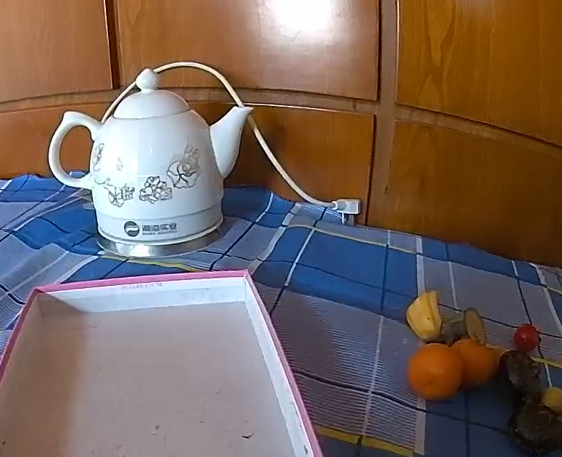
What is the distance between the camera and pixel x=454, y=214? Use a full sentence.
The distance from the camera to pixel x=454, y=214 is 23.3 in.
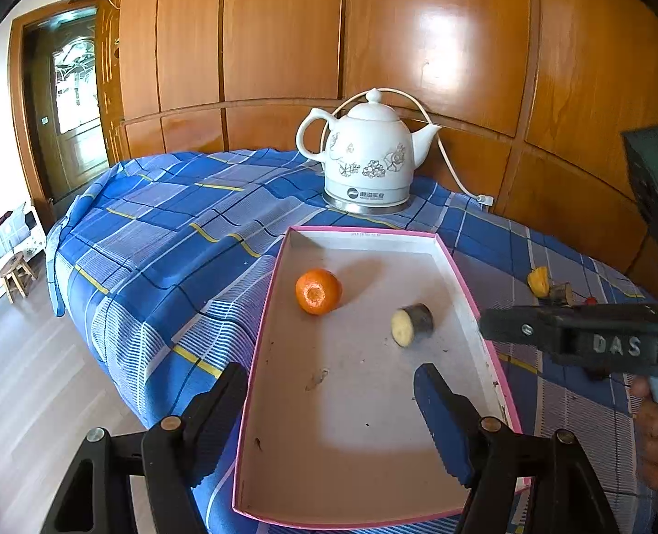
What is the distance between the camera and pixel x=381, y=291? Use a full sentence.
The distance from the camera to pixel x=381, y=291 is 11.4 in.
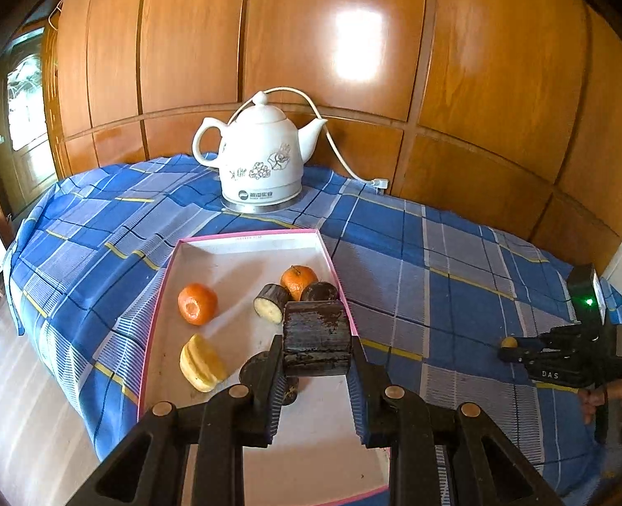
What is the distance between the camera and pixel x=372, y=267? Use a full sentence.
The distance from the camera to pixel x=372, y=267 is 13.1 in.
